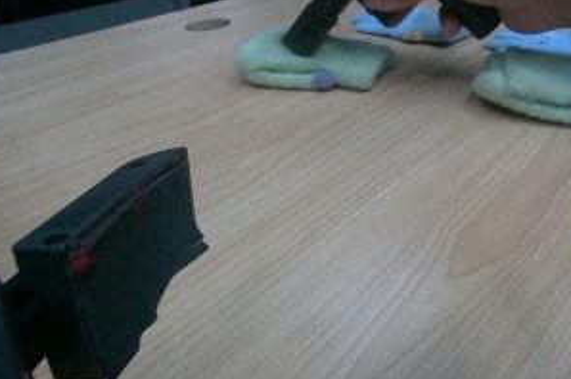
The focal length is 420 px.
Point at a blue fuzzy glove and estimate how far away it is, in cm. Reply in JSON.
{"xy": [418, 29], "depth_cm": 38.2}
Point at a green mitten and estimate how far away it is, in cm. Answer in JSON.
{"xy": [347, 62], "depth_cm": 30.6}
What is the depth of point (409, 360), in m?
0.14
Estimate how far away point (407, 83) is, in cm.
31.4
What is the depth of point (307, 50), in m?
0.31
